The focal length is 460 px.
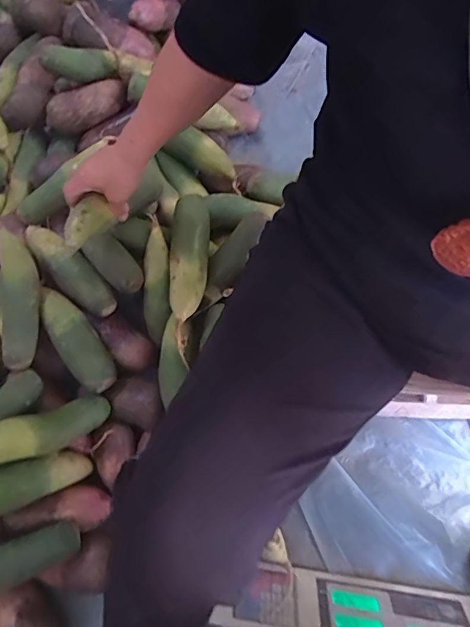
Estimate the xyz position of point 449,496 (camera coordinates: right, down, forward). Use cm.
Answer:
(30.0, 25.8, 67.7)

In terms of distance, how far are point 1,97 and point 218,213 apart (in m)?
0.572

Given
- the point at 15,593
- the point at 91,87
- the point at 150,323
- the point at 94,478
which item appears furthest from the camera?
the point at 91,87

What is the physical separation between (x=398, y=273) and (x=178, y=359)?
0.362 m

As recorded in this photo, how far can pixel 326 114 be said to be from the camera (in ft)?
1.369

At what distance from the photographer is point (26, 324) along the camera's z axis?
2.066 feet

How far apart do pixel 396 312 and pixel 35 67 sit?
2.999ft

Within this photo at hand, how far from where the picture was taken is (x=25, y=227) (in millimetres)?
761

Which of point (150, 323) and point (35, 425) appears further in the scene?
point (150, 323)

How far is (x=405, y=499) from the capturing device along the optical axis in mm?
677

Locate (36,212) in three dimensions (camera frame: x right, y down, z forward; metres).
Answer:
(-0.346, -0.176, 0.775)

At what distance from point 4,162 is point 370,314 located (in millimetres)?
773

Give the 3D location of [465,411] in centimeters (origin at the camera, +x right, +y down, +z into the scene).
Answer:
(33.9, 14.5, 71.3)

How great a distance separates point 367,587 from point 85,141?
2.858ft

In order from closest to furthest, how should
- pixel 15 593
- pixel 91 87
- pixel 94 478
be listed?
1. pixel 15 593
2. pixel 94 478
3. pixel 91 87

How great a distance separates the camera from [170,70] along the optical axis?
462 millimetres

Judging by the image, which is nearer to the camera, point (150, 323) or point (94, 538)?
point (94, 538)

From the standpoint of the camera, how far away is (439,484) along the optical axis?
68.5cm

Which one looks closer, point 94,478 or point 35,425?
point 35,425

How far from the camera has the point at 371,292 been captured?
0.381 m

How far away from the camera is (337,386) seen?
1.258ft

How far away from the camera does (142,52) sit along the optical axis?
3.005 ft

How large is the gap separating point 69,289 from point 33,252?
9.5cm
